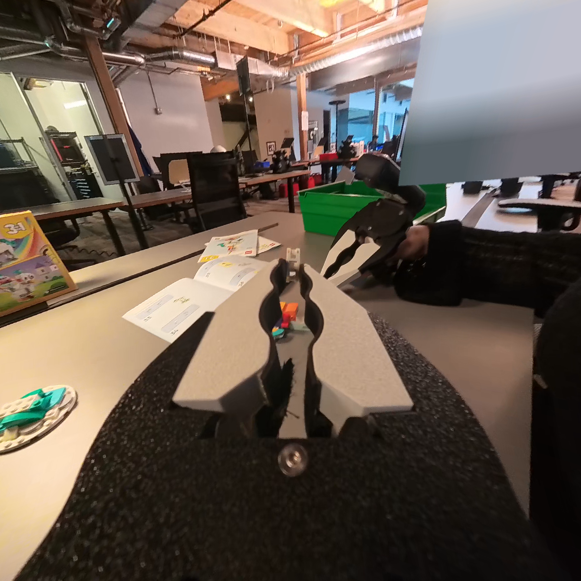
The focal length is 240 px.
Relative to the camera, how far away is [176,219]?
186.38 inches

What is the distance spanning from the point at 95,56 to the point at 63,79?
1114 millimetres

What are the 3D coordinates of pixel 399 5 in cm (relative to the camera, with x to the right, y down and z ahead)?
(185.6, -485.2, 414.7)

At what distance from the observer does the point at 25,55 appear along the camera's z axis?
11.768ft

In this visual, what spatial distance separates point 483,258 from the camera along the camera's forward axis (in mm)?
324

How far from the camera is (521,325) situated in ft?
0.91

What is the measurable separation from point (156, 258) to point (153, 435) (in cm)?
59.5

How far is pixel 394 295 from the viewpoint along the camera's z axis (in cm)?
35.4

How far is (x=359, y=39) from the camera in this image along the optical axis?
479.4cm

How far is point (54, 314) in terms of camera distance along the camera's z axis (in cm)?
38.0

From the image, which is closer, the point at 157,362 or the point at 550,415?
the point at 157,362

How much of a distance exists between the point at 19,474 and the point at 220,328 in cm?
23.3

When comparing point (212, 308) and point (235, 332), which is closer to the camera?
point (235, 332)

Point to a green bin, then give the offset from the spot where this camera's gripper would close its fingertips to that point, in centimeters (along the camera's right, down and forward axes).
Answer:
[327, 210], offset (8.7, -17.4, 42.7)

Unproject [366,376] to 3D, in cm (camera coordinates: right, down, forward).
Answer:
(2.2, 2.5, 7.1)

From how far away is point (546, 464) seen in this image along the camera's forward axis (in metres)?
0.16

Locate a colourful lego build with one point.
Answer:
[287, 314]

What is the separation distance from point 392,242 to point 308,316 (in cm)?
25.3
